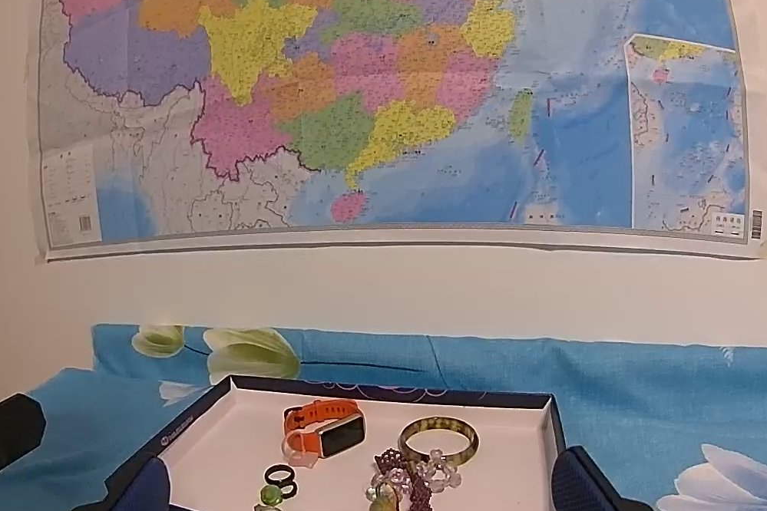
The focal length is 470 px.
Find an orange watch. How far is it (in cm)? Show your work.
Position in the image: (339, 423)
Endpoints: (282, 443), (363, 418)
Size in the image = sqrt((363 - 282)**2 + (443 - 418)**2) = 85 px
Physical size ~ 6.7 cm
Depth = focal length * physical size / size in the image = 470 * 6.7 / 85 = 37.0 cm
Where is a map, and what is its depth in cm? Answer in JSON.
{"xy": [322, 18], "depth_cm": 39.7}
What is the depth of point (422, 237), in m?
0.446
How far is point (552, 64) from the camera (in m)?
0.355
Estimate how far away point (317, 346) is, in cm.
49.3
